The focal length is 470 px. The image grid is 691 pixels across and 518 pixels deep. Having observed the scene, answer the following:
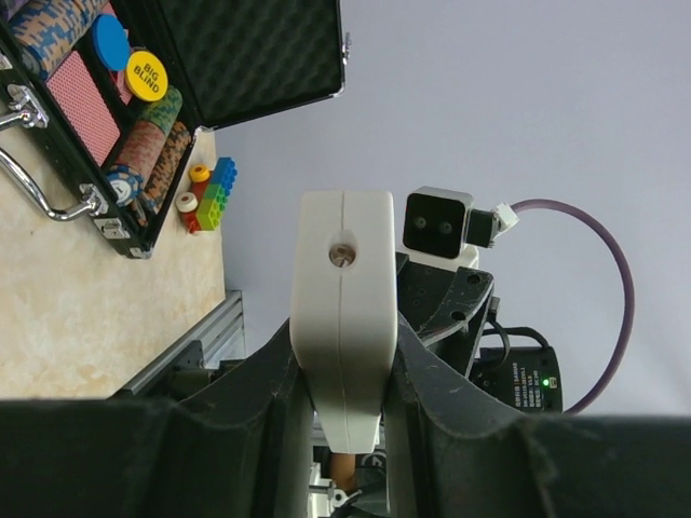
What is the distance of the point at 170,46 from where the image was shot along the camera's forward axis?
53.0 cm

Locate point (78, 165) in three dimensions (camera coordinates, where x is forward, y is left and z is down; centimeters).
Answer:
(38.3, 22.1, -7.7)

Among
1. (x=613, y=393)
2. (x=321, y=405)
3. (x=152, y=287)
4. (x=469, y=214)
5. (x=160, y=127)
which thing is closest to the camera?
(x=321, y=405)

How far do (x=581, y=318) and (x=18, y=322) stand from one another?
2.762 feet

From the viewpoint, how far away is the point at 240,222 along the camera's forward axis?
87.0cm

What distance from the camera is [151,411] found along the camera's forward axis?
0.119ft

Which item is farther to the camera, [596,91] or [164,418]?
[596,91]

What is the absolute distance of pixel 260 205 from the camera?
858mm

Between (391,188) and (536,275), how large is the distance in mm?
304

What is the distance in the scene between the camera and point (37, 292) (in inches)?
15.16

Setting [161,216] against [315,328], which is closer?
[315,328]

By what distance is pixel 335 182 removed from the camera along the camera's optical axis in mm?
834

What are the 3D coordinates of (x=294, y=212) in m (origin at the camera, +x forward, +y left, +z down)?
(0.855, 0.094, -0.086)

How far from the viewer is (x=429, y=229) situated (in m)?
0.317

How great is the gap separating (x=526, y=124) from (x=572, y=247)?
0.231 metres

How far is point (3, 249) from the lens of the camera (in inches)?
13.84

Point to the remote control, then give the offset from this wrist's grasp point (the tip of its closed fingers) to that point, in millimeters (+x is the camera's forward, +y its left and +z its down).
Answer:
(343, 313), offset (-57, 1, -9)

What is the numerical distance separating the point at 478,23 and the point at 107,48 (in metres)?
0.572
